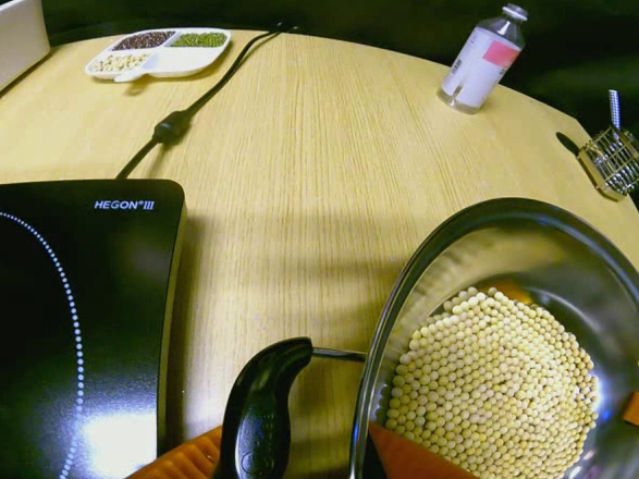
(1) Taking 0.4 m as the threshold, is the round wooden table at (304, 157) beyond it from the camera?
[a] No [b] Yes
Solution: [a] No
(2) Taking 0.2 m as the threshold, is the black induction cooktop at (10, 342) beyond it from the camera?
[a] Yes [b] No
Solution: [b] No
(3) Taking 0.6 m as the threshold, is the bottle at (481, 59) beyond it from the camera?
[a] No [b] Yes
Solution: [a] No
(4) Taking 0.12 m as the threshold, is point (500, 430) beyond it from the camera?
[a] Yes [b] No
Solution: [a] Yes
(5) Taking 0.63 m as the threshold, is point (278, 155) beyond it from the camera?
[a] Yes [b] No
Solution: [b] No
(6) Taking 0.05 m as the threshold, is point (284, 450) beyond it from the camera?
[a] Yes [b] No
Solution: [a] Yes
